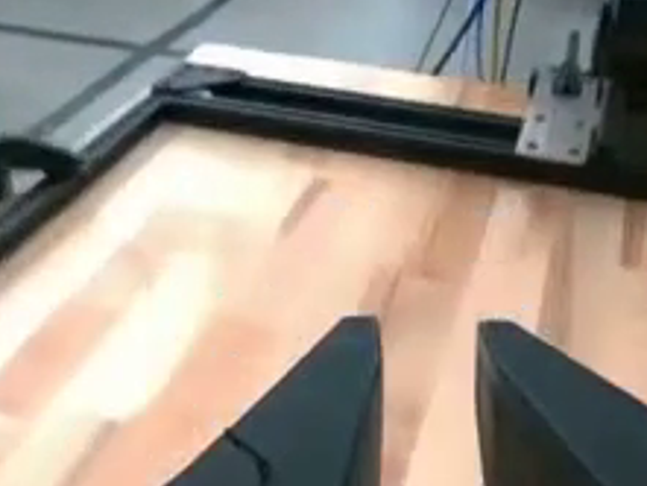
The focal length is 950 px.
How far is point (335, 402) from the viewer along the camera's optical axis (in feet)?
0.27

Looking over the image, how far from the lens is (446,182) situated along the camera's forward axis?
0.69 m

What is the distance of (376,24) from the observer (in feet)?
11.35

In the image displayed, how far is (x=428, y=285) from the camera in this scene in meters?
0.57

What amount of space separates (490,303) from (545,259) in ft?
0.22

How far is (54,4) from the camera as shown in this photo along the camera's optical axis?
3.54 meters

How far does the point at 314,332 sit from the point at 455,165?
0.23 metres

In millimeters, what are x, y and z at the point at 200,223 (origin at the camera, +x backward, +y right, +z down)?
(-628, -80, -13)

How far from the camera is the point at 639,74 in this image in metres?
0.65

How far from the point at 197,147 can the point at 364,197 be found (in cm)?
14.4

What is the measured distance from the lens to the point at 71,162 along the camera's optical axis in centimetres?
63.8

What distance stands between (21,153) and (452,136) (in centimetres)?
31.1

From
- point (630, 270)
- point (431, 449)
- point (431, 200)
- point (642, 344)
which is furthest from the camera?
point (431, 200)

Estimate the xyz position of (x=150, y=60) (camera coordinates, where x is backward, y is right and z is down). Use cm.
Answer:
(-311.3, -56.7, -60.5)

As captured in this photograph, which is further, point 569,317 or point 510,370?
point 569,317

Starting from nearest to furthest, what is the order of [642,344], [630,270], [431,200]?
[642,344] < [630,270] < [431,200]

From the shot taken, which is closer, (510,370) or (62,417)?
(510,370)

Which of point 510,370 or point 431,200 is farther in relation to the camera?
point 431,200

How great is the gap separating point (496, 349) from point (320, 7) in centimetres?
362.5

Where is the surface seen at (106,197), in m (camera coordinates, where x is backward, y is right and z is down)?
(-0.654, -0.148, -0.032)

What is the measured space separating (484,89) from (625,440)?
783mm

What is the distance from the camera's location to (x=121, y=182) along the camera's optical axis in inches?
26.43

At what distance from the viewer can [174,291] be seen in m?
0.56
